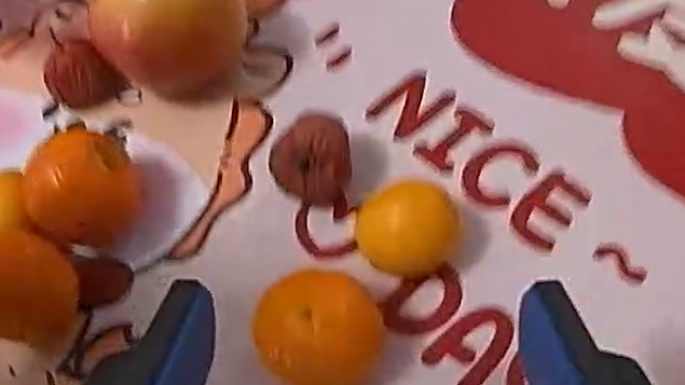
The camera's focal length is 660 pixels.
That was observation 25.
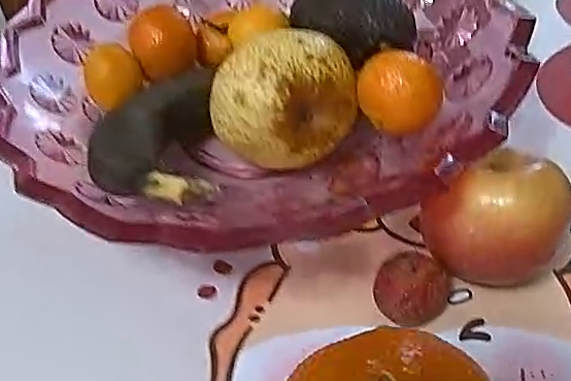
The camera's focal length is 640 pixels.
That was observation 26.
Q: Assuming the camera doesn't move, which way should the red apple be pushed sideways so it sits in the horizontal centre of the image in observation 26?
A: left
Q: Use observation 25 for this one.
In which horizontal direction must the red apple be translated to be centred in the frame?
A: right
